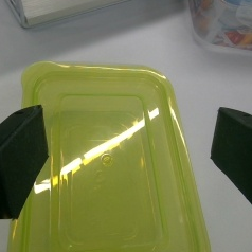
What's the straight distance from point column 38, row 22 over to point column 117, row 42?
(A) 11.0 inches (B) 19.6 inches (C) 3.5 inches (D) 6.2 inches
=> C
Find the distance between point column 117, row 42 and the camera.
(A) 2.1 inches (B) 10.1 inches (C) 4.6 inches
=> B
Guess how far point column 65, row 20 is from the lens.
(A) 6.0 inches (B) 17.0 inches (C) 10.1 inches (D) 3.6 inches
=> C
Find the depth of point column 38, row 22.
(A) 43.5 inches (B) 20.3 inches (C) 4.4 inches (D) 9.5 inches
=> D
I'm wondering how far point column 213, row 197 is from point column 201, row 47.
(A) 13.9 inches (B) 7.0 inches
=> B
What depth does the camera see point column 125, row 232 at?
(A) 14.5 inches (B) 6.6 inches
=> B
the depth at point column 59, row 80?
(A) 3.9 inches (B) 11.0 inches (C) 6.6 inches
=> C
